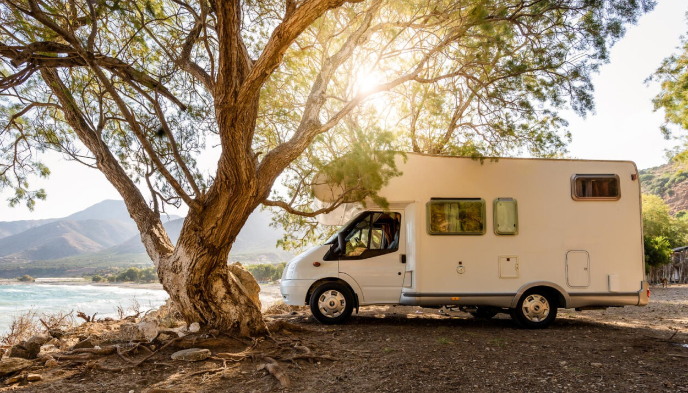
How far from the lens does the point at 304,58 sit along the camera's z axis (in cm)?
1177

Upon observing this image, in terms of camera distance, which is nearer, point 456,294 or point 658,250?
point 456,294

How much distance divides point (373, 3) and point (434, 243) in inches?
183

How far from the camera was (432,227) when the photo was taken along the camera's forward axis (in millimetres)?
7262

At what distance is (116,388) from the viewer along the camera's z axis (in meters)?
4.10

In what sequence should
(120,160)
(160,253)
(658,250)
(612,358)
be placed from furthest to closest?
(658,250) > (120,160) > (160,253) > (612,358)

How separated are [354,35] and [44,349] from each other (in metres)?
6.77

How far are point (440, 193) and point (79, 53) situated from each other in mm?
5560

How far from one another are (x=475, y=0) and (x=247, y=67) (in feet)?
14.8

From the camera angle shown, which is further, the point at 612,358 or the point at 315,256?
the point at 315,256

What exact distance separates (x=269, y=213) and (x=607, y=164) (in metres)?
9.83

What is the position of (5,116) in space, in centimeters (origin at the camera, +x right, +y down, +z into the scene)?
(-595, -141, 753)

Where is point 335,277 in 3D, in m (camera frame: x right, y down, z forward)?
(-0.15, 1.41, 7.41)

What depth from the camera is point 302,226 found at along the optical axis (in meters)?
13.3

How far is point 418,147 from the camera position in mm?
12906

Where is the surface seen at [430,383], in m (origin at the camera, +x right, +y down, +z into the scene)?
(0.83, 1.80, 4.11)

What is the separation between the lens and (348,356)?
518 cm

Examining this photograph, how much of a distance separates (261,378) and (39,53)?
5.06 meters

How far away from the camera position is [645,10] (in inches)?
246

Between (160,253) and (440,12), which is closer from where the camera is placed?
(160,253)

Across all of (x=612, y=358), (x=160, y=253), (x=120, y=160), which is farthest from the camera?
(x=120, y=160)

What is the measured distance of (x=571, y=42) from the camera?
25.2 ft

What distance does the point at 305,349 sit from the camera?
5340 millimetres
